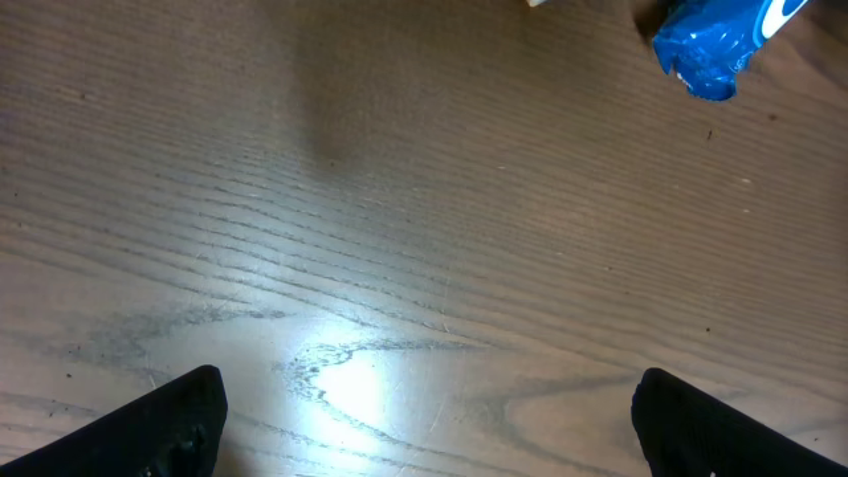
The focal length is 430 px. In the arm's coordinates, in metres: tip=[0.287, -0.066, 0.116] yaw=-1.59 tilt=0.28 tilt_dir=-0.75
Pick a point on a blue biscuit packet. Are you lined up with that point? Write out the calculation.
Blue biscuit packet: at (713, 32)
Where the gripper would land: (376, 243)
Offset right in the picture ≈ 0.143 m
Offset up in the picture ≈ 0.099 m
Picture right, in the arm's axes = (cos(yaw), sin(yaw)) = (cos(-1.59), sin(-1.59)) = (-0.019, -1.000)
Picture up, in the arm's axes = (-sin(yaw), cos(yaw)) = (1.000, -0.019)
Move = offset right × picture right + offset up × picture up = 0.143 × (-0.019, -1.000) + 0.099 × (1.000, -0.019) = (0.096, -0.145) m
New position = tip + move = (0.287, -0.066) + (0.096, -0.145) = (0.383, -0.211) m
Distance to move = √(0.096² + (-0.145)²) = 0.174 m
Lined up (within 0.02 m)? 0.174 ≥ 0.02, so no
